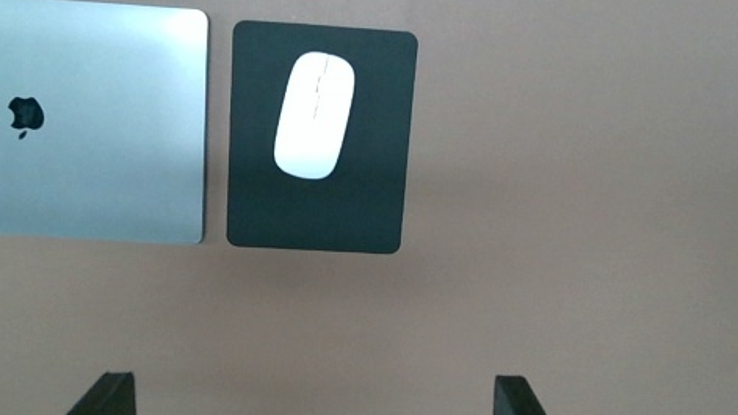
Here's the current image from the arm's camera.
Question: Can you estimate how long the white mouse is?
A. 11.2 centimeters
B. 52.2 centimeters
C. 31.3 centimeters
D. 18.7 centimeters
Answer: A

Question: How far away from the viewer does the closed silver laptop sit?
A. 115.0 centimeters
B. 52.9 centimeters
Answer: B

Question: How wide should I open the fingers to get around the white mouse?
A. 10.3 centimeters
B. 5.7 centimeters
C. 3.2 centimeters
D. 18.6 centimeters
Answer: B

Question: What's the distance from my viewpoint to the white mouse?
A. 52.8 centimeters
B. 385.5 centimeters
C. 102.5 centimeters
D. 198.7 centimeters
Answer: A

